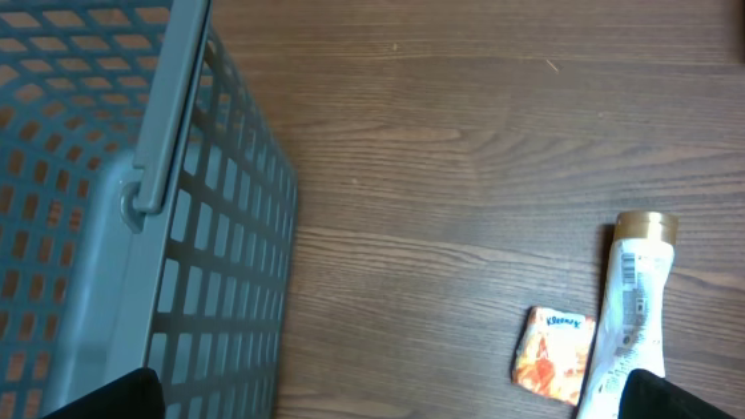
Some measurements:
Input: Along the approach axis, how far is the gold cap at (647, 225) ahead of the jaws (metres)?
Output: 0.260 metres.
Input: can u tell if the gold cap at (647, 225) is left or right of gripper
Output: Right.
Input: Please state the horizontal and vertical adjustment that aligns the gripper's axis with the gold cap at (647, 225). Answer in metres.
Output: Right 0.221 metres / down 0.075 metres.
